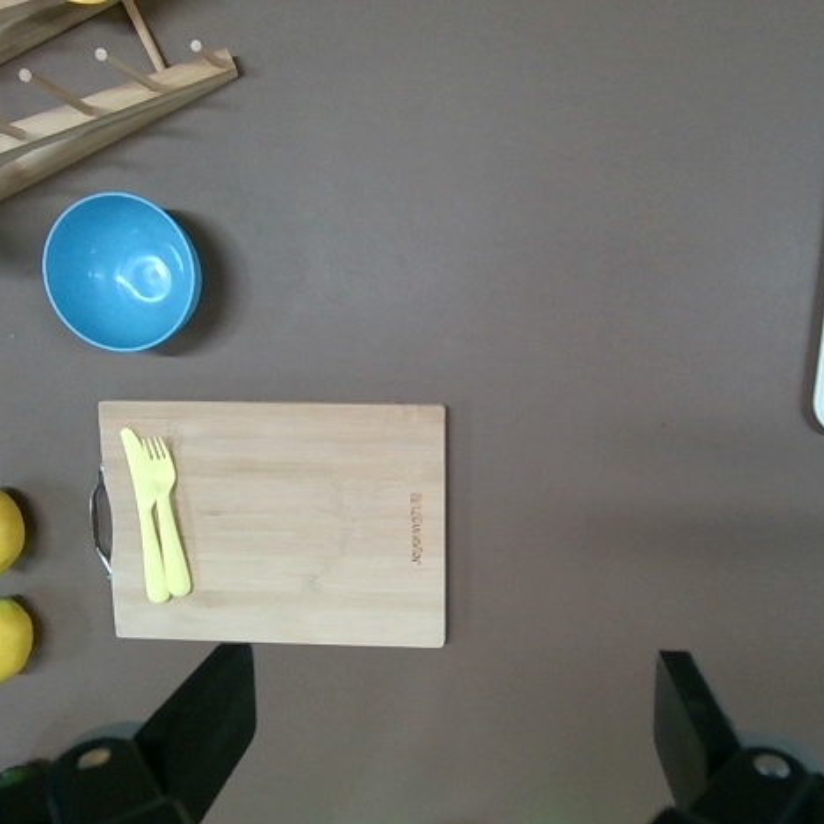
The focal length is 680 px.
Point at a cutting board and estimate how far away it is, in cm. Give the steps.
Pixel: (310, 506)
Endpoints: (111, 521), (444, 526)
Size in pixels = √((444 − 111)² + (526 − 521)²) = 333 px
True size ≈ 32.4 cm
Depth = focal length × true size ÷ size in pixels = 680 × 32.4 ÷ 333 = 66.2 cm
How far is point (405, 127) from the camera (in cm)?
61.2
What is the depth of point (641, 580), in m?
0.666
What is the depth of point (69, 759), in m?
0.104
